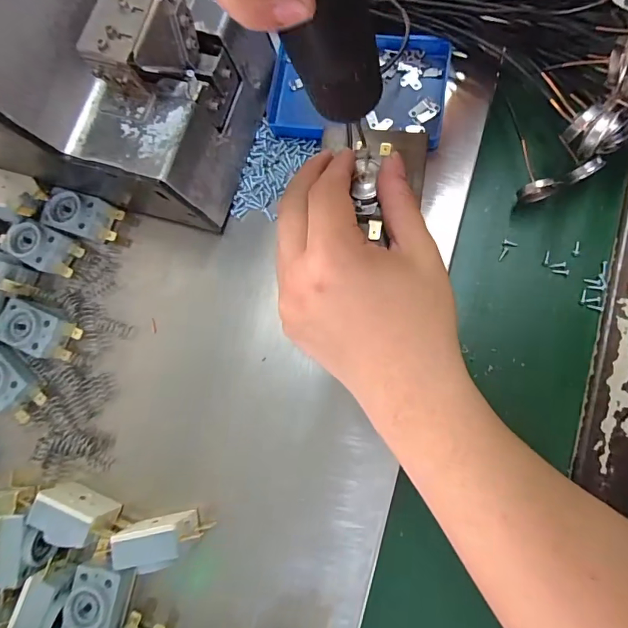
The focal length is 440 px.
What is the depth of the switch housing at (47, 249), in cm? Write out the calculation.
Edges: (1, 236), (73, 272)
Physical size ~ 5.2 cm
Size in pixels = sqrt((73 - 1)**2 + (272 - 236)**2) = 80 px
Distance = focal length * physical size / size in pixels = 440 * 5.2 / 80 = 28.6 cm
